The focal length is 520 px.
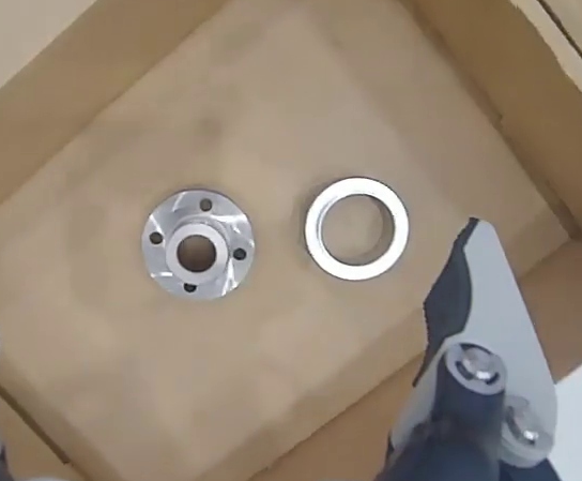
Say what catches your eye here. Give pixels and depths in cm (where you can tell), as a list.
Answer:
- metal flange hub (199, 245): 25.7 cm
- flat ring (356, 241)

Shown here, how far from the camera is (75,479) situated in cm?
26.6

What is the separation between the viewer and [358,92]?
254 millimetres

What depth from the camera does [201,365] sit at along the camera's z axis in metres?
0.27

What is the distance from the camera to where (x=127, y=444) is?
0.28m

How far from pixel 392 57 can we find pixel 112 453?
25.4cm

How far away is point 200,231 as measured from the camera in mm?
248

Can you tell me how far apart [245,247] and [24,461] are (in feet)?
0.52

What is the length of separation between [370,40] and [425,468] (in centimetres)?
21.4

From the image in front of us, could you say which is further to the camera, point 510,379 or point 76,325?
point 76,325

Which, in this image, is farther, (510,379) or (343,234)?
(343,234)

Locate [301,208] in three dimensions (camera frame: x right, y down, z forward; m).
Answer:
(0.005, -0.016, 0.262)

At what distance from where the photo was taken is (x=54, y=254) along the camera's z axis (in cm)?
25.1

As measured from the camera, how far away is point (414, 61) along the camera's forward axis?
0.25 meters

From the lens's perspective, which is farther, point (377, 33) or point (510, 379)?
point (377, 33)

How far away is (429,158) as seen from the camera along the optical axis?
0.27 meters

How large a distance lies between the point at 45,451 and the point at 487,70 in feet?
0.95

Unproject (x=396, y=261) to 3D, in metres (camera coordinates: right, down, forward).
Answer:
(0.052, 0.010, 0.275)
